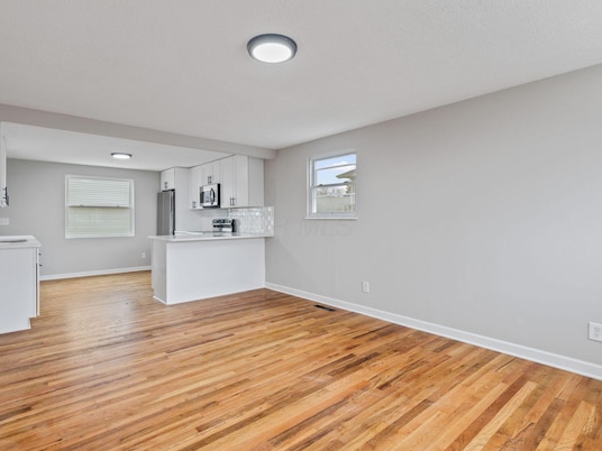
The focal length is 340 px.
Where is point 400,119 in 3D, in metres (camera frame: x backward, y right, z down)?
(-3.84, 1.09, -1.18)

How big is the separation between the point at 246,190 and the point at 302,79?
2.91 meters

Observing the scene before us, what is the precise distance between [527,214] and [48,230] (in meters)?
7.54

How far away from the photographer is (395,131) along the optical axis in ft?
12.8

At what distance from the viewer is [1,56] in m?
2.23

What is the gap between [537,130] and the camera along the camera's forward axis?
2.91m

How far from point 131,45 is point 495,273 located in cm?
343

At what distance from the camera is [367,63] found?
2508 mm

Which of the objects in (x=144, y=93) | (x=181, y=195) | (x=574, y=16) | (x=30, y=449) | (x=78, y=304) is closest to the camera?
(x=30, y=449)

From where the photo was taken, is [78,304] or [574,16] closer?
[574,16]

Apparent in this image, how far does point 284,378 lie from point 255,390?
0.27m

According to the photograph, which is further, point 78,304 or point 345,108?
point 78,304

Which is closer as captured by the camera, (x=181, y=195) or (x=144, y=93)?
(x=144, y=93)

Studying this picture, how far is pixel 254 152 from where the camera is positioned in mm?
5189

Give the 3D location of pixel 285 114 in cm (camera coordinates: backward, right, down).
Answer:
(-367, -17, -120)

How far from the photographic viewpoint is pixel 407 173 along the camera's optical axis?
150 inches

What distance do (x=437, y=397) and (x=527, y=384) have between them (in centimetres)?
75

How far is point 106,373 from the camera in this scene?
253 cm

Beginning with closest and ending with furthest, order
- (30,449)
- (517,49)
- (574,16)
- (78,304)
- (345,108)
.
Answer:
(30,449) < (574,16) < (517,49) < (345,108) < (78,304)

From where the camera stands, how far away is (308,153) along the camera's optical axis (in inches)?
194

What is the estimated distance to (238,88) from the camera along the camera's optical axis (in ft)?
9.54

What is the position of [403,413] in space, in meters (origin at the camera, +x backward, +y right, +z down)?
(-2.13, 0.62, 1.15)

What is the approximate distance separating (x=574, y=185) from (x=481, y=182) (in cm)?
67
